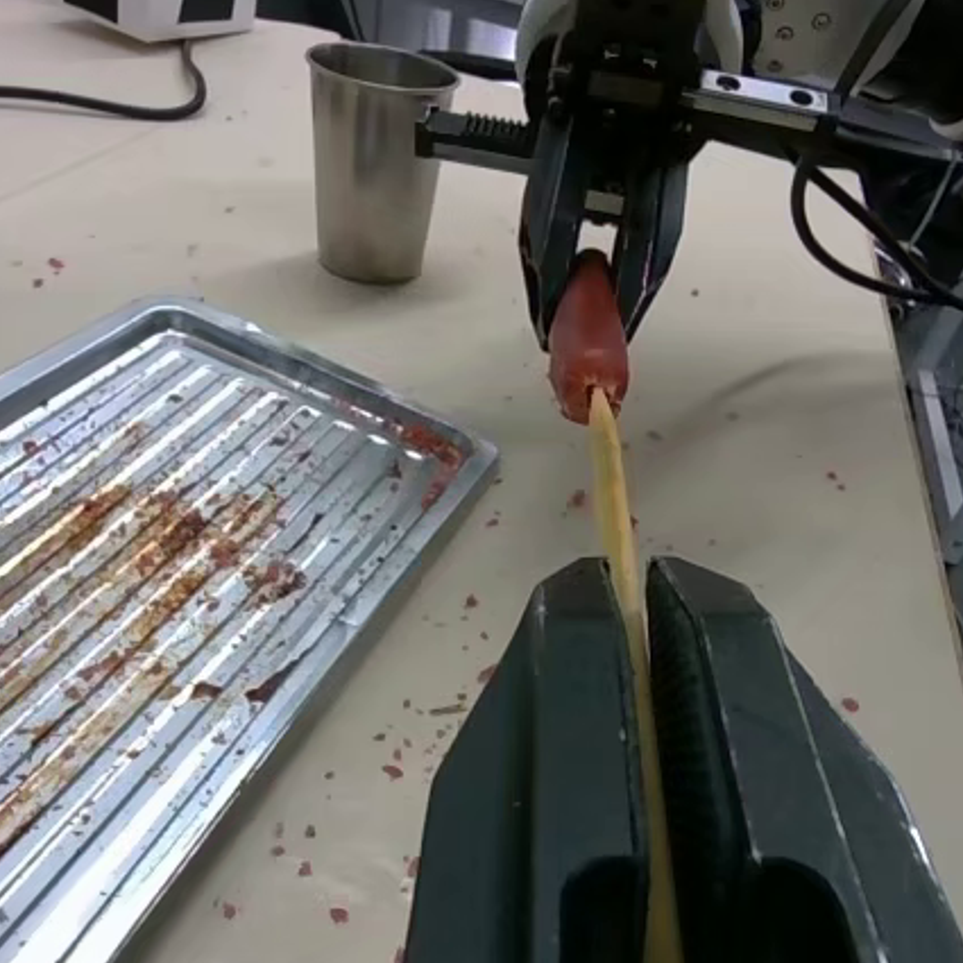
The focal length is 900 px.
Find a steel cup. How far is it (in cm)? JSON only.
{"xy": [375, 162], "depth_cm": 35.8}
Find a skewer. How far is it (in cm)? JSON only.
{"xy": [612, 497], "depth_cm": 13.9}
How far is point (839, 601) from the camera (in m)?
0.275
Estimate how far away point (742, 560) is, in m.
0.280
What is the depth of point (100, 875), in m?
0.170
